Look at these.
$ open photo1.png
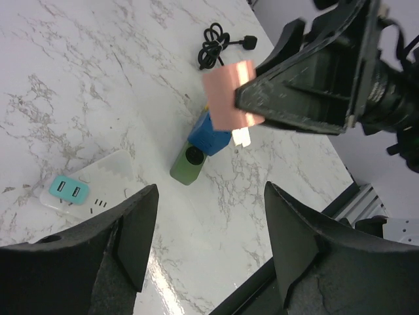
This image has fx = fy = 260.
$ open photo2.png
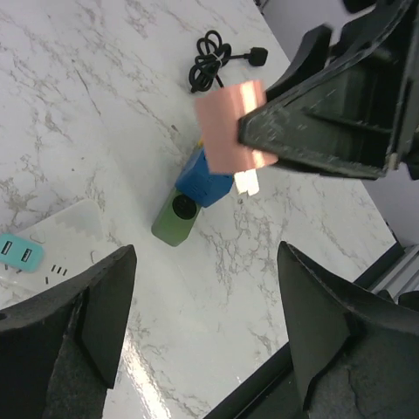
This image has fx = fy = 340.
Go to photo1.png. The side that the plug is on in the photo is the left.
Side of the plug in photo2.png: left.
